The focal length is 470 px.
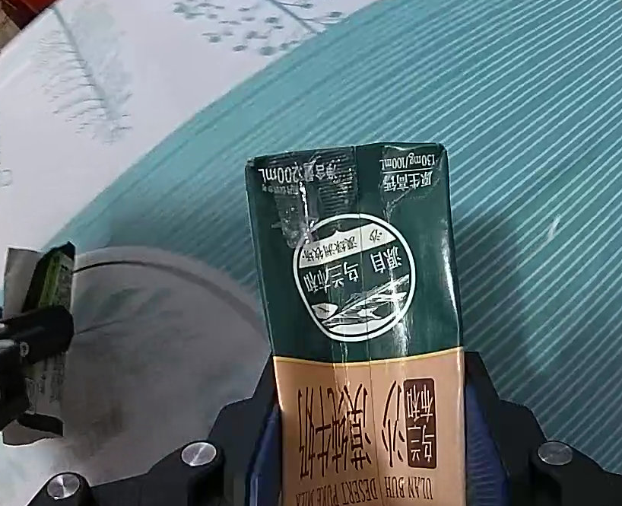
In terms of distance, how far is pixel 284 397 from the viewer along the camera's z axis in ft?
0.302

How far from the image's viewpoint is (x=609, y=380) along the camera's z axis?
130 mm

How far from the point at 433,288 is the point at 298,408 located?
37mm

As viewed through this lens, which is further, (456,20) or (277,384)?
(456,20)

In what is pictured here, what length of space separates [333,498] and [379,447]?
14 millimetres

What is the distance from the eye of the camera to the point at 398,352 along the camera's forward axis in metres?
0.093

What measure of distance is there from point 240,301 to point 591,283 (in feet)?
0.404

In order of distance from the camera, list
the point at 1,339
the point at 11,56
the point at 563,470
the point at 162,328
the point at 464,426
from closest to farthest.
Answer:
the point at 563,470 < the point at 464,426 < the point at 1,339 < the point at 162,328 < the point at 11,56

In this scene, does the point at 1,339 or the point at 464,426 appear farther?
the point at 1,339

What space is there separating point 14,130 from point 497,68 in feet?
0.807

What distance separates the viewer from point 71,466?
0.156 m

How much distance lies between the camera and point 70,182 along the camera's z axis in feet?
0.637

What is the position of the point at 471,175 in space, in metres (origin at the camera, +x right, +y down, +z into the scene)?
(0.057, -0.028, 0.160)

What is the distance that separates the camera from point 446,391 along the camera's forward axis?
9.1cm

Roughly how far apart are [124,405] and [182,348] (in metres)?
0.033

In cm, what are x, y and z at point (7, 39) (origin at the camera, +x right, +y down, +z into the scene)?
(-95.7, -64.0, 110.9)

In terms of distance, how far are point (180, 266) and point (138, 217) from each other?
3.0 cm

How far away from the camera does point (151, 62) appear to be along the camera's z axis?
0.207 meters

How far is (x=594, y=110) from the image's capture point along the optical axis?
159 mm

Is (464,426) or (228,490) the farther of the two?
(464,426)

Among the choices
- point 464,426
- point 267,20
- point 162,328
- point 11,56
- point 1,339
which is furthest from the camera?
point 11,56

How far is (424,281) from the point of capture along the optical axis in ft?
0.313

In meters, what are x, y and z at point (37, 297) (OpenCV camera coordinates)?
(-0.098, 0.015, 0.145)
